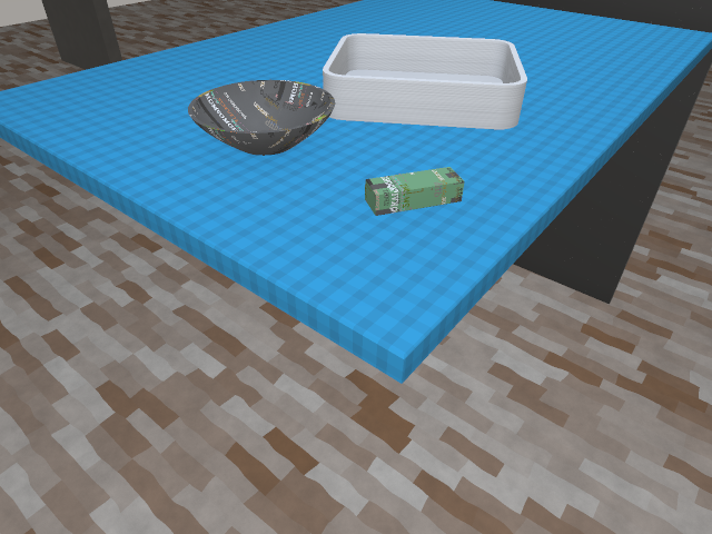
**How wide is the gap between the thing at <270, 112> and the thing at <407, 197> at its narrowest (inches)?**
4

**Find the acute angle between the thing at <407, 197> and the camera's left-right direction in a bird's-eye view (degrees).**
18

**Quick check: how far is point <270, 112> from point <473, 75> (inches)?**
14

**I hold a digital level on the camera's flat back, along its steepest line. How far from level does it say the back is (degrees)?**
52

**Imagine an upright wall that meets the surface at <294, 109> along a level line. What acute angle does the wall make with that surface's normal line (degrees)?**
42

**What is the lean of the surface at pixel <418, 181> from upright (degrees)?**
89

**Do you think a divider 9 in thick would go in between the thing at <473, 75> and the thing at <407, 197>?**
no

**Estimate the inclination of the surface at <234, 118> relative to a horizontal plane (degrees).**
40

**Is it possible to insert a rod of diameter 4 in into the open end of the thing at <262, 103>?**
yes

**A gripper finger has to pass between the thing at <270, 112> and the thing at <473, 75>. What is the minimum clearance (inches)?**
1

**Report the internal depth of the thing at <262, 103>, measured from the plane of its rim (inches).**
2

